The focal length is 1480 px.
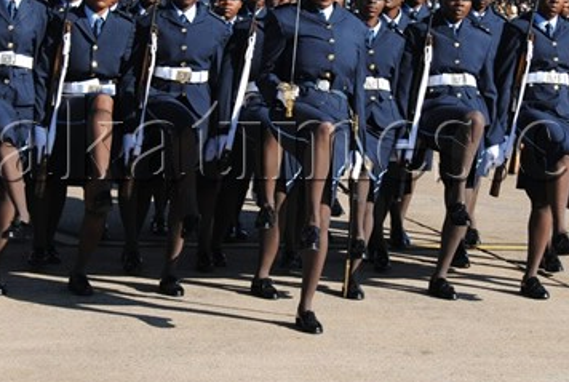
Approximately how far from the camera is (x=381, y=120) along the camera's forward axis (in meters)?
9.43

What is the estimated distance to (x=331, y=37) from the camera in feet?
27.8

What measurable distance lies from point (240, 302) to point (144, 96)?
4.52 ft

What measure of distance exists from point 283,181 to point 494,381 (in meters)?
1.91

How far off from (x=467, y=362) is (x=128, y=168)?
2573 millimetres

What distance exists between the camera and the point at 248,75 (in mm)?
8845

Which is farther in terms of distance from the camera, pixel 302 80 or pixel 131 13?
pixel 131 13

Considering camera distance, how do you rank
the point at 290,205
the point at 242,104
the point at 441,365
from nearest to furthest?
the point at 441,365 < the point at 242,104 < the point at 290,205

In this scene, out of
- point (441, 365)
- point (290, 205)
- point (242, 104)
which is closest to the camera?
point (441, 365)

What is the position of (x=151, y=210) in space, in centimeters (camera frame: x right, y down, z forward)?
(-112, 16, 1245)

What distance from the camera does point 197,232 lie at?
34.1 ft

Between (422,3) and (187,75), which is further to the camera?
(422,3)

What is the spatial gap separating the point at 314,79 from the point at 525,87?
176 cm

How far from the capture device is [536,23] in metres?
9.63

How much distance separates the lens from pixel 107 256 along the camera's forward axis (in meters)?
10.2

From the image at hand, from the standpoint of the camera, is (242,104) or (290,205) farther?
(290,205)

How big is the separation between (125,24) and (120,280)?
1.64 meters

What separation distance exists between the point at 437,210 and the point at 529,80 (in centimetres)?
363

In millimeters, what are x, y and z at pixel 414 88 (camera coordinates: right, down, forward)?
(841, -660, 9557)

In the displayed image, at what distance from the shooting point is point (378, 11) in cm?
922

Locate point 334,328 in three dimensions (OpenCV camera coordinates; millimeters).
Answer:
(279, 761, 8242)

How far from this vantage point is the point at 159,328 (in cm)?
805

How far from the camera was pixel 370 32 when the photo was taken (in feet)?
30.9
